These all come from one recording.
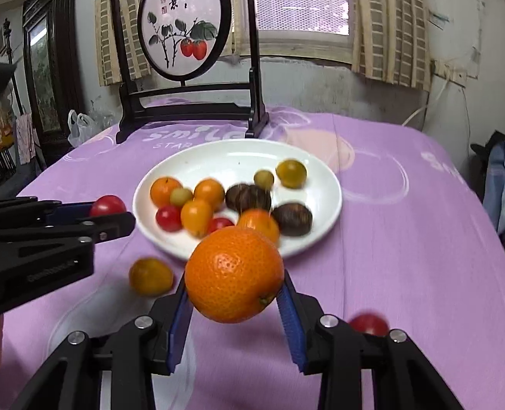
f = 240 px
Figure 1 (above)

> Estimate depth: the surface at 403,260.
8.5 inches.
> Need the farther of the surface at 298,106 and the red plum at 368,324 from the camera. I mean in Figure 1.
The surface at 298,106.
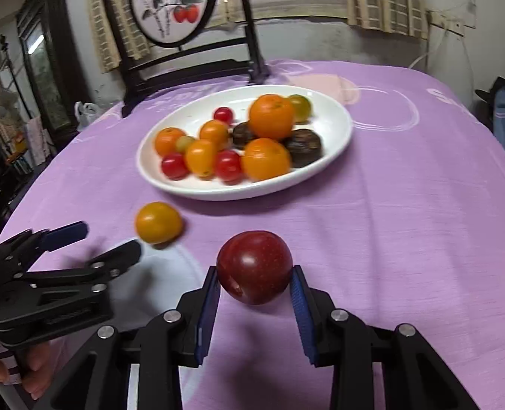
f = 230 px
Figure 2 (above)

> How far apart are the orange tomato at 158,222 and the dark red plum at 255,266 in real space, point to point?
4.3 inches.
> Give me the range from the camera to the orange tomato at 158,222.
6.9 inches.
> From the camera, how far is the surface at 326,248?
6.4 inches.
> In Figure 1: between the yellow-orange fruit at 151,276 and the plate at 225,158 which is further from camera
The plate.
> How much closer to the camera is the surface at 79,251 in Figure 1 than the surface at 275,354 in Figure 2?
1.5 inches.
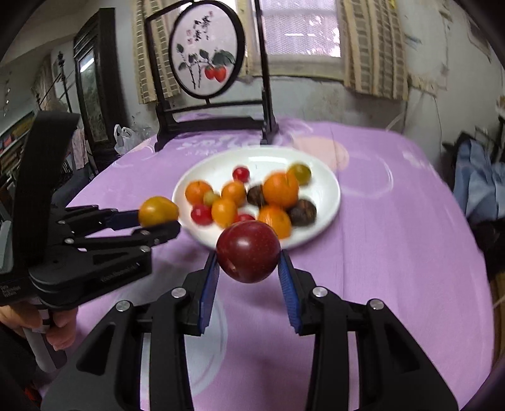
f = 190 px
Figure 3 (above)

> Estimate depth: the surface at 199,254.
9.3 inches.
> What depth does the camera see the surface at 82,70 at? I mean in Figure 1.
44.1 inches.
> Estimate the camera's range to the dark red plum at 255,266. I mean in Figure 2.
3.9 inches.
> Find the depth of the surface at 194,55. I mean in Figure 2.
38.5 inches.
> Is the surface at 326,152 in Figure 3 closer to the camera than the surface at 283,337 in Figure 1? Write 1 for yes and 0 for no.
0
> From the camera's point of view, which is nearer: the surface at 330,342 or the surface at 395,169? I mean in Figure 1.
The surface at 330,342.
